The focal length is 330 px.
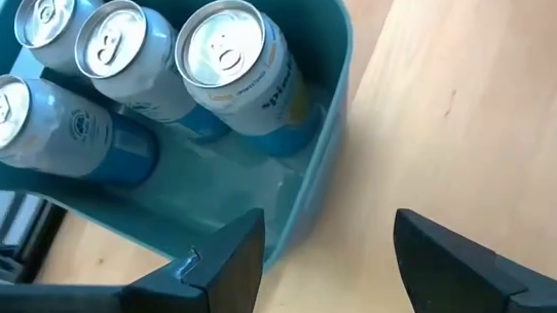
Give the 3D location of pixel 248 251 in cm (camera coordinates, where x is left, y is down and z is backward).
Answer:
(0.8, 2.4, -8.4)

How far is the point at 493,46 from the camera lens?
25.9cm

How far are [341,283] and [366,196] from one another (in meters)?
0.071

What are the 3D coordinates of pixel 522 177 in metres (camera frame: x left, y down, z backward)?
(-0.175, 0.015, -0.231)

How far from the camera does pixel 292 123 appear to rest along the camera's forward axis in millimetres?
236

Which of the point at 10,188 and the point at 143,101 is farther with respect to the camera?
the point at 10,188

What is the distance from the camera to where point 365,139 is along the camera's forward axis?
0.899 feet

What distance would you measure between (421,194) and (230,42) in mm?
176

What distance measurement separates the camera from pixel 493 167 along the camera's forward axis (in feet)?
0.782

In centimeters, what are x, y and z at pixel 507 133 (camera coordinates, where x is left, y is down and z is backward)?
(-17.0, -1.7, -24.1)

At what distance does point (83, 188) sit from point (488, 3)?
38.8 cm

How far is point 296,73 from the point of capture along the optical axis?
0.694ft

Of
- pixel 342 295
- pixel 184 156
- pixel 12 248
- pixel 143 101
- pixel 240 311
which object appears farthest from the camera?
pixel 12 248

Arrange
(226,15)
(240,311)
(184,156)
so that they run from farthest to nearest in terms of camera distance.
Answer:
(184,156) → (226,15) → (240,311)

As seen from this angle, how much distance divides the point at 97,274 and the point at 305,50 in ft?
0.944

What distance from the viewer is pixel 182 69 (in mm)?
194

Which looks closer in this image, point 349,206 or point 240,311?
point 240,311

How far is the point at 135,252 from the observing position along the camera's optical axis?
1.049 ft

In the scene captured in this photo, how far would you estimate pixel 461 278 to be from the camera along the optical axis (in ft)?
0.215

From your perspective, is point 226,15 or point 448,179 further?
point 448,179

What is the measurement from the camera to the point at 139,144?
0.997 ft

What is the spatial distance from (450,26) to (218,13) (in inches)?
7.73

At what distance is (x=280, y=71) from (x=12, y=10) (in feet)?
0.778
